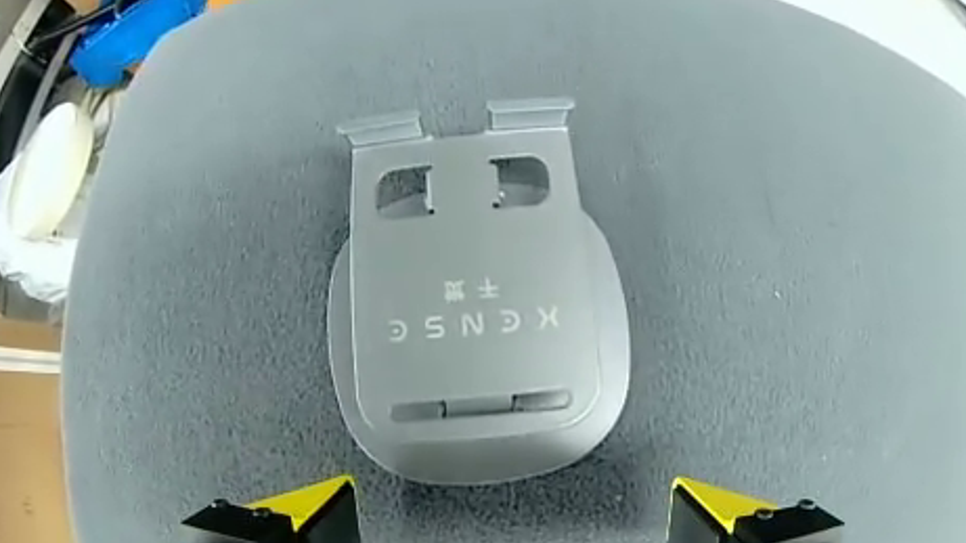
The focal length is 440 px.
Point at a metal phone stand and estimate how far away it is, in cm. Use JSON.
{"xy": [468, 330], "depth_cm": 10.3}
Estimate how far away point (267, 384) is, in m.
0.117
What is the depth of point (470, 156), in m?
0.108
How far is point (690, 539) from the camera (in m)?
0.087
